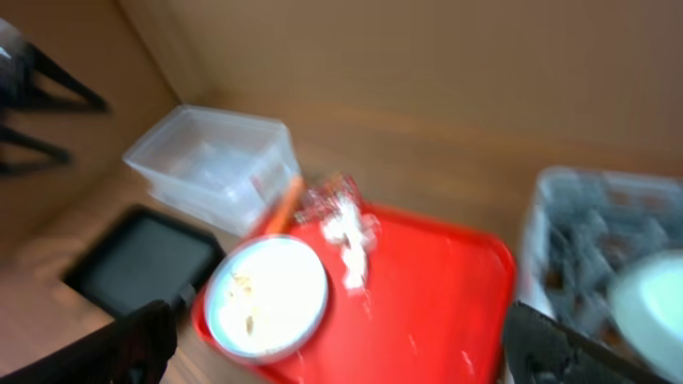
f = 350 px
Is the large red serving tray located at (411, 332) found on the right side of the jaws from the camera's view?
Yes.
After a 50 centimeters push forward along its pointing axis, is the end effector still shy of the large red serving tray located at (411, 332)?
No.
